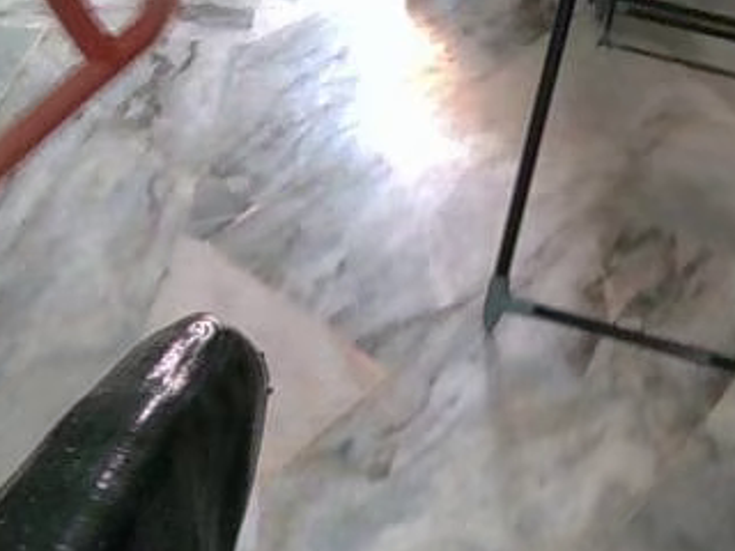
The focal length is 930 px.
Question: I need the depth offset of pixel (304,95) relative to pixel (67,246), please. In centimeters, please.
Answer: 25

Question: Say the depth of pixel (717,258). In centimeters, please.
Answer: 119

Question: In this picture, how far from the camera is pixel (692,299)? In centimeters, please.
Answer: 113

Question: Would you say pixel (641,267) sits under 50 cm away from the camera?
Answer: no

Question: Say the depth of pixel (398,122). In centimeters, please.
Answer: 136

Question: Estimate the true distance between pixel (641,267) and pixel (311,540). In centimeters, please.
Answer: 56

Question: For this image, is pixel (311,540) less than 200 cm away from the camera?
Answer: yes

